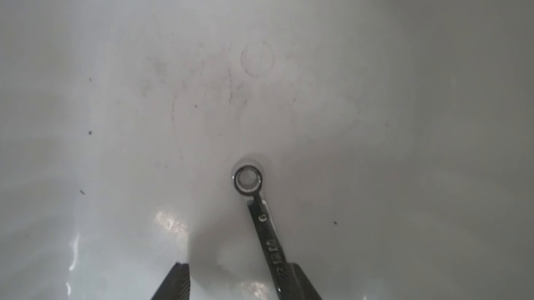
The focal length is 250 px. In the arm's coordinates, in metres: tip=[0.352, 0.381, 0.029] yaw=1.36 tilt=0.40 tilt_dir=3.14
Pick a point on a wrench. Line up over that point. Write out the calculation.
Wrench: at (264, 225)
Going straight down, the gripper lands at: (240, 256)
Offset right in the picture ≈ 0.009 m
Offset up in the picture ≈ 0.014 m
Picture right, in the arm's axes = (cos(yaw), sin(yaw)) = (cos(1.36), sin(1.36)) = (0.209, 0.978)
Picture up, in the arm's axes = (-sin(yaw), cos(yaw)) = (-0.978, 0.209)
Move = offset right * picture right + offset up * picture up = 0.009 * (0.209, 0.978) + 0.014 * (-0.978, 0.209) = (-0.012, 0.012) m
Target = tip + move = (0.352, 0.381) + (-0.012, 0.012) = (0.340, 0.393) m
Length of the move = sqrt((-0.012)^2 + 0.012^2) = 0.017 m
Already lined up (within 0.02 m)? 0.017 < 0.02, so yes
